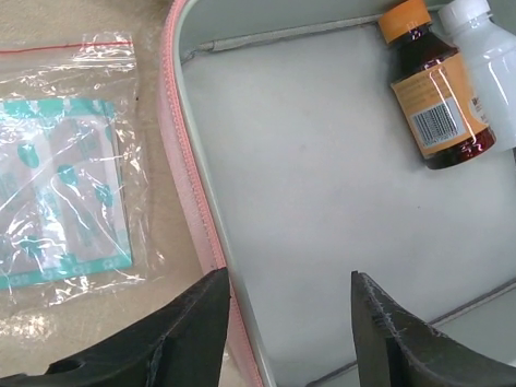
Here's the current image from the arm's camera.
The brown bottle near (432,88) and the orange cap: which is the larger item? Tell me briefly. The brown bottle is physically larger.
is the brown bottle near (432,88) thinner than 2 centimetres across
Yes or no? no
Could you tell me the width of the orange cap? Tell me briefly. I'd say 1.6 centimetres.
